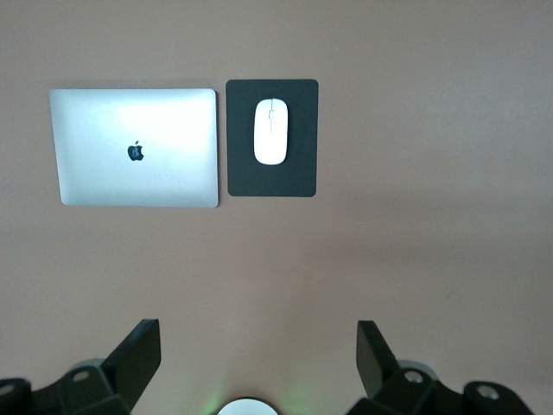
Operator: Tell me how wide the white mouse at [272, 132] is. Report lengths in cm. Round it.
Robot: ~6 cm
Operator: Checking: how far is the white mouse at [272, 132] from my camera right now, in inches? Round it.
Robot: ~23 in
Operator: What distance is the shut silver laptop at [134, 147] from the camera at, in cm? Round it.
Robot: ~61 cm
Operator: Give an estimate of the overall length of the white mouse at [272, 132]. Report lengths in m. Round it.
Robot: ~0.11 m
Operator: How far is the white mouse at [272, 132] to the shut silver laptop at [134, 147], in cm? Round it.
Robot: ~26 cm
